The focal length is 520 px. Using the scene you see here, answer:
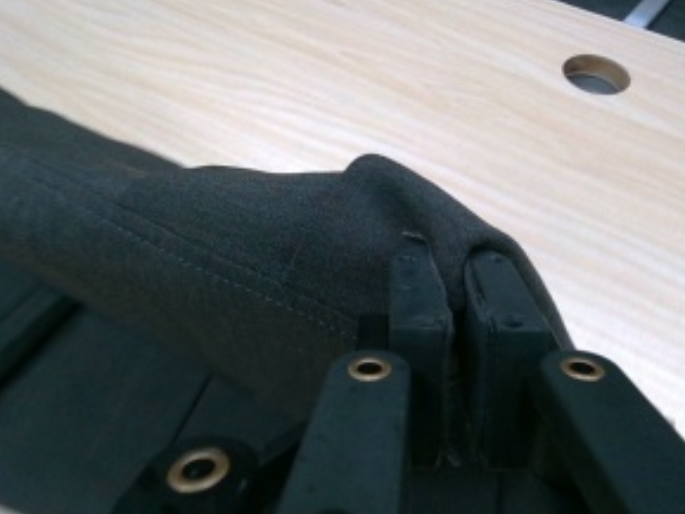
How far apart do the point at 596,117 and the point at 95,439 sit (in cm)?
34.2

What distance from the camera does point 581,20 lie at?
40.5cm

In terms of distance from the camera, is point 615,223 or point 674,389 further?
point 615,223

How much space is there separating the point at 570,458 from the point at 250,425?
0.18 metres

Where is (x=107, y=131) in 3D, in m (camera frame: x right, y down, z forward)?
(-0.147, -0.080, 0.344)

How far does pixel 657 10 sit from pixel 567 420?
6.355 ft

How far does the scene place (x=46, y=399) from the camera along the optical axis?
24.0 cm

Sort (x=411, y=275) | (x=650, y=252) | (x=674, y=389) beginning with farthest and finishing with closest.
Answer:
(x=650, y=252)
(x=674, y=389)
(x=411, y=275)

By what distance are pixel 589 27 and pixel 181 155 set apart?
1.091 feet

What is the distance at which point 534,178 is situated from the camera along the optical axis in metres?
0.30

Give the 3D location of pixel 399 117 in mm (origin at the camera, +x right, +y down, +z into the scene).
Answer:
(39, -94, 342)

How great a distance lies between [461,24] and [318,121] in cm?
16.1

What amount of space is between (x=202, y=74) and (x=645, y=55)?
0.34 metres

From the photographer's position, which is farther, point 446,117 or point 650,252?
point 446,117

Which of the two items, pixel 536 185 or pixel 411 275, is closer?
pixel 411 275

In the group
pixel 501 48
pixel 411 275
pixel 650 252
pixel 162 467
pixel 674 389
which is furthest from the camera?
pixel 501 48

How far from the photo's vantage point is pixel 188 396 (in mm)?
234

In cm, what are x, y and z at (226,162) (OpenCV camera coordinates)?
(-6.9, -5.8, 32.3)

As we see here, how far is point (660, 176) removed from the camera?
0.983 ft

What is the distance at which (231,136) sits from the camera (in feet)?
1.10

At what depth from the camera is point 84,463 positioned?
22.3cm

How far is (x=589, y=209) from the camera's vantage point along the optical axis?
28.7 centimetres

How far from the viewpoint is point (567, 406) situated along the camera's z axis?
0.06 metres
